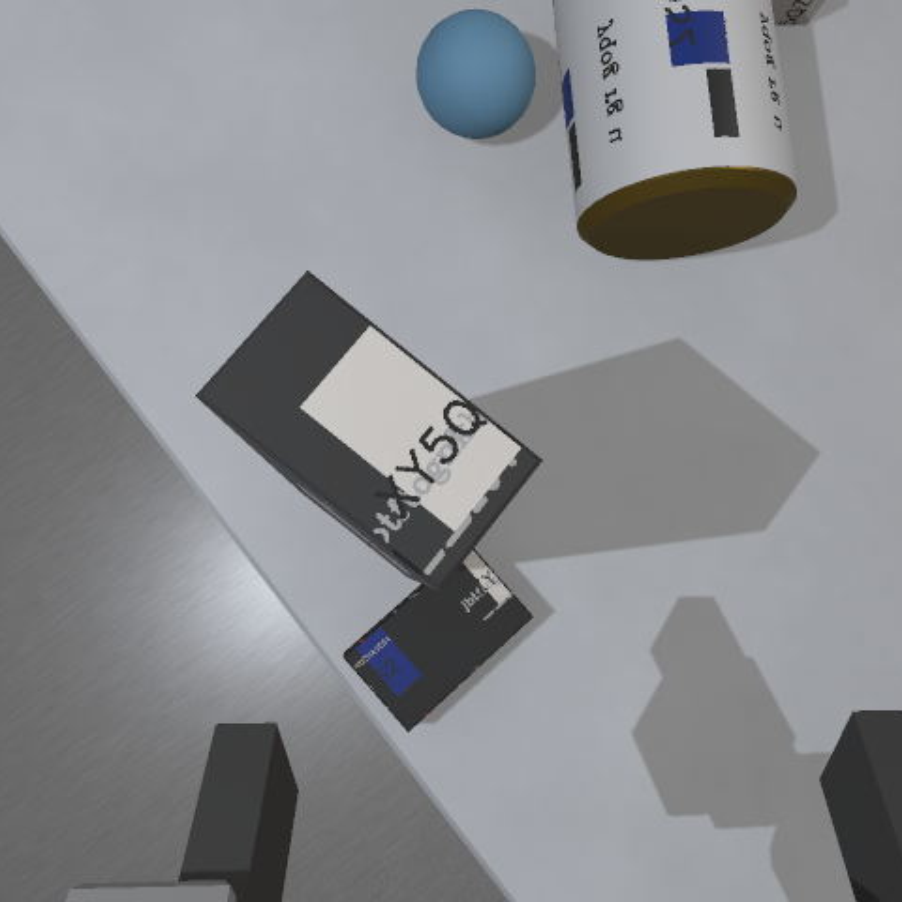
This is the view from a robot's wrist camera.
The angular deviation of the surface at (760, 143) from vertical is 68°.
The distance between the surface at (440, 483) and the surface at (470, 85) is 20.6 cm.
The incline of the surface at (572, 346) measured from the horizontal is 0°.
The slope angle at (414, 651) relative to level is 0°.
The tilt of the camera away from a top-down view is 8°.
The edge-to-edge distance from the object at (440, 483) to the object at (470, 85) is 11.3 cm.
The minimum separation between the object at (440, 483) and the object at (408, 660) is 0.5 cm.
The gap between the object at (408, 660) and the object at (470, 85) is 14.5 cm.
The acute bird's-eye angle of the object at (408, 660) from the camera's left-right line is 41°.
